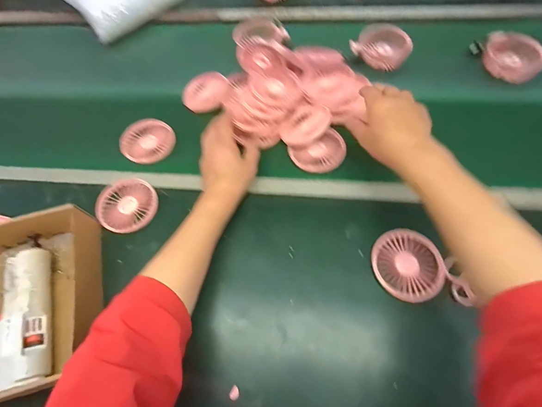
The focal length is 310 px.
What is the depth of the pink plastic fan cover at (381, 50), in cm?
59.9
